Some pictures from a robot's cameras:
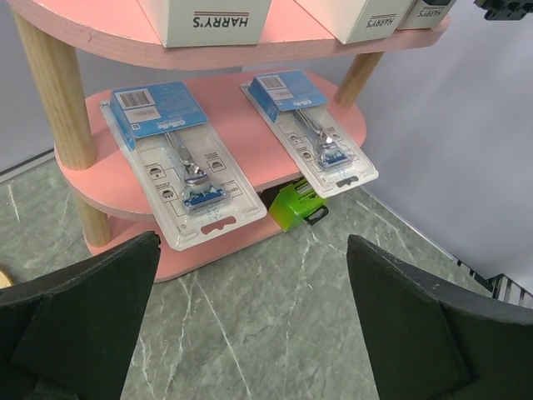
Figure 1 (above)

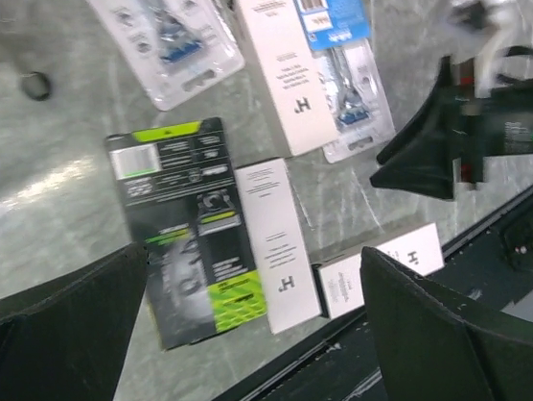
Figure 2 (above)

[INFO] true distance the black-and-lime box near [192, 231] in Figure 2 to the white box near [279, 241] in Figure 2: 92 mm
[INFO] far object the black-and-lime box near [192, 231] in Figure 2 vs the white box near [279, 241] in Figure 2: the white box
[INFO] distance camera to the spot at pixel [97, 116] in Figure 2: 337 mm
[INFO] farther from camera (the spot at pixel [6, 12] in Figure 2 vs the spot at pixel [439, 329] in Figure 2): the spot at pixel [6, 12] in Figure 2
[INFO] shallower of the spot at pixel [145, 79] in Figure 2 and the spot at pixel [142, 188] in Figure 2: the spot at pixel [142, 188] in Figure 2
